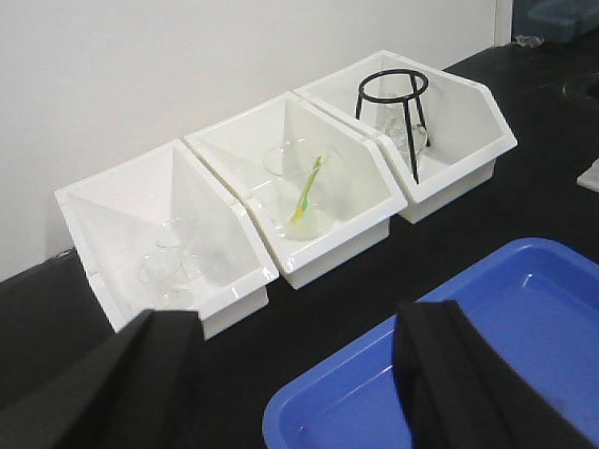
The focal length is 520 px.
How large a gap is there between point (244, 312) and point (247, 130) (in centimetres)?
24.9

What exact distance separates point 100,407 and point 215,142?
1.955 feet

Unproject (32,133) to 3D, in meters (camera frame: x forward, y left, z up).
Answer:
(0.611, 0.312, 0.106)

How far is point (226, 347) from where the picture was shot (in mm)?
527

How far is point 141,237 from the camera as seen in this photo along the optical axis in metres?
0.65

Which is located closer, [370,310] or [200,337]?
[200,337]

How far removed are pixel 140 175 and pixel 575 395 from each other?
0.50 meters

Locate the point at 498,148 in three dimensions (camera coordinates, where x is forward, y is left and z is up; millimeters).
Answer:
(597, -227, 86)

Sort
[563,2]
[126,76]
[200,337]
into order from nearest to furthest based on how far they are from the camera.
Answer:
[200,337] → [126,76] → [563,2]

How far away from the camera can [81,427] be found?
7.7 centimetres

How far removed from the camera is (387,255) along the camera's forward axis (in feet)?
1.91

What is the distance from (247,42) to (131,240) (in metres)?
0.30

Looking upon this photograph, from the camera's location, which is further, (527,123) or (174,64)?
(527,123)

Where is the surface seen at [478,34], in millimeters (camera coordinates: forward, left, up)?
(903, -310, 330)

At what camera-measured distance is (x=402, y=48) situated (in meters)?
0.83

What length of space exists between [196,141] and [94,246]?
0.18 m

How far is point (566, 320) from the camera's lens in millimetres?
480

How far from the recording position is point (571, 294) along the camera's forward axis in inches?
19.59

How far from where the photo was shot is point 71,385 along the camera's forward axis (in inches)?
3.37

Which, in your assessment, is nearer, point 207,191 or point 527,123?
point 207,191

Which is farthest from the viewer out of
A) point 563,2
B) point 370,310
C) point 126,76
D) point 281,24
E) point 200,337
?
point 563,2

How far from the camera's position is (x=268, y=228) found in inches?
20.15

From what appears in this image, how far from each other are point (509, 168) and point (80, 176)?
1.776ft
